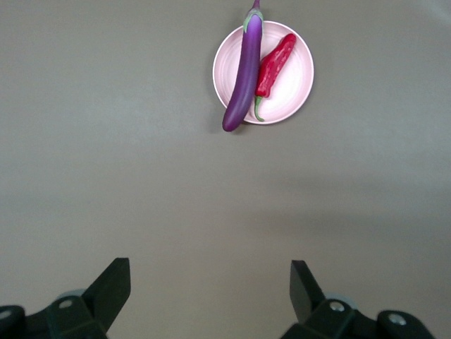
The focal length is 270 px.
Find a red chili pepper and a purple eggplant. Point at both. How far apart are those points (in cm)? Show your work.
Red chili pepper: pixel (273, 63), depth ≈ 52.2 cm
Purple eggplant: pixel (243, 92), depth ≈ 50.7 cm
Difference across the image ≈ 8.3 cm
Depth difference = 52.2 - 50.7 = 1.5 cm
Straight-line distance = sqrt(difference across the image^2 + depth difference^2) = sqrt(8.3^2 + 1.5^2) = 8.4 cm
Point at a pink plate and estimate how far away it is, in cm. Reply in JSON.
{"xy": [290, 91], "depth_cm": 55.2}
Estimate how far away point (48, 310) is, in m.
0.10
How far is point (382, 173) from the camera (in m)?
0.57
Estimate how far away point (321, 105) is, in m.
0.56
